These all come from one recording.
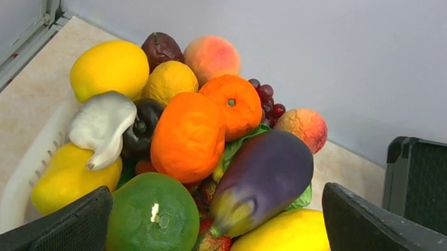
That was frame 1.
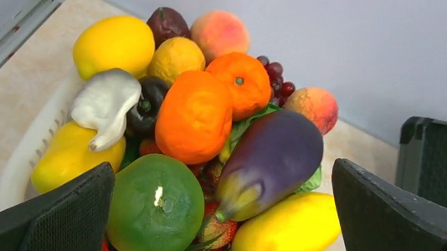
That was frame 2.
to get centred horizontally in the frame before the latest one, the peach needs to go left.
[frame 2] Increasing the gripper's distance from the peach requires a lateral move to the left.
